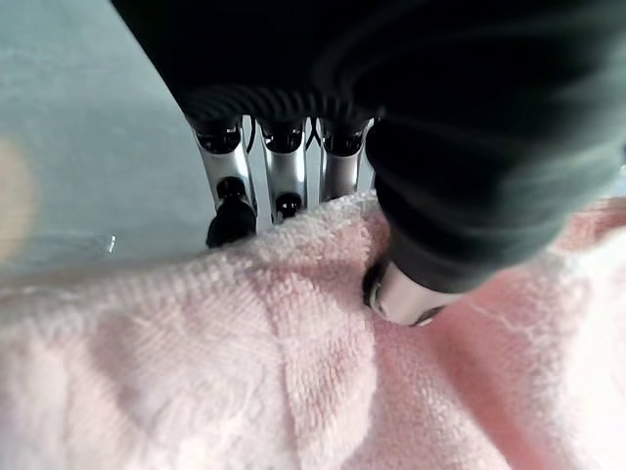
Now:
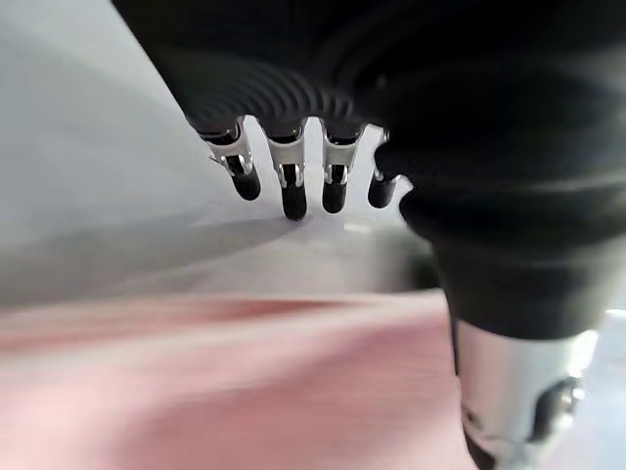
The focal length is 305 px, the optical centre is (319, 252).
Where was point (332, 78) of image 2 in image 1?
on the gripper
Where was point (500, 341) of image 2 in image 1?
on the gripper
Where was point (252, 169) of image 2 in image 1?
moved
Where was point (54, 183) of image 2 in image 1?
hidden
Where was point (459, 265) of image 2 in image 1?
on the gripper
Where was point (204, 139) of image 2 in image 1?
on the gripper
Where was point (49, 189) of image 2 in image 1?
hidden
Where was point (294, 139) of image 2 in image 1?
on the gripper
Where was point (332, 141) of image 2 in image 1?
on the gripper
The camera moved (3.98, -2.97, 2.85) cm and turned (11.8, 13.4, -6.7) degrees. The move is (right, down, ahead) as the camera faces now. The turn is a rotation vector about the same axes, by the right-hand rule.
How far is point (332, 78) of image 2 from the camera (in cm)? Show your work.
Match in image 1: it moves with the camera, so can't triangulate
Depth by eye ≈ 6.2 cm
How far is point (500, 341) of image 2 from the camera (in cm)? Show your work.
Match in image 1: it moves with the camera, so can't triangulate
Depth by eye ≈ 6.2 cm
